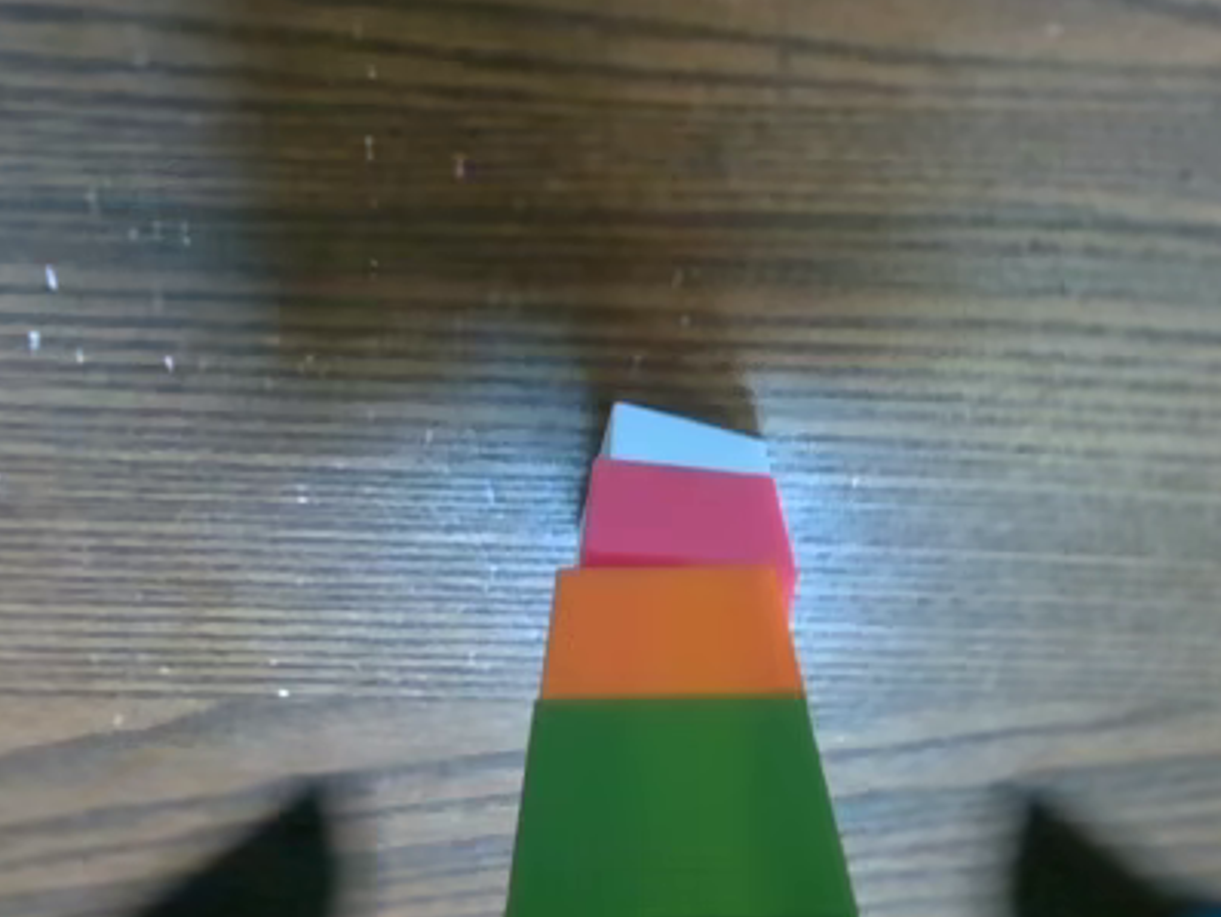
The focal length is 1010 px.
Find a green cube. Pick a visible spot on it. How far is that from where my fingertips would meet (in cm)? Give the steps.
Where the fingertips would meet: at (670, 834), depth ≈ 9.9 cm
Green cube: at (679, 854), depth ≈ 7.8 cm
Ahead = object depth - fingertip depth = 7.8 - 9.9 = -2.1 cm
Right of the fingertips ≈ 0.1 cm
Down from the fingertips ≈ -0.5 cm
Total distance = √(ahead² + right² + down²) = √((-2.1)² + 0.1² + (-0.5)²) = 2.2 cm
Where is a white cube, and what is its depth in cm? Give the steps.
Position in the image: (685, 440)
Opposite edges: (608, 429), (769, 452)
Size in the image = √((769 - 608)² + (452 - 429)²) = 163 px
Actual size ≈ 2.8 cm
Depth = focal length · actual size / size in the image = 1010 · 2.8 / 163 = 17.3 cm
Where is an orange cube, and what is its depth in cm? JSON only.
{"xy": [670, 630], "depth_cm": 10.5}
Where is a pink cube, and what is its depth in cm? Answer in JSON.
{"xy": [685, 516], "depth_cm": 13.0}
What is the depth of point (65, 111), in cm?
14.3
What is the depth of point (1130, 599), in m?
0.184
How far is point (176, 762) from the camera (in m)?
0.195
